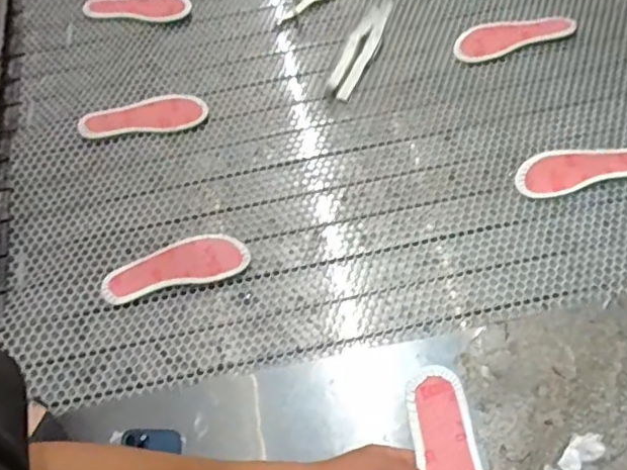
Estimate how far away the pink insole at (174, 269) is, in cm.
91.8
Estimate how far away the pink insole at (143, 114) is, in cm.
105.4
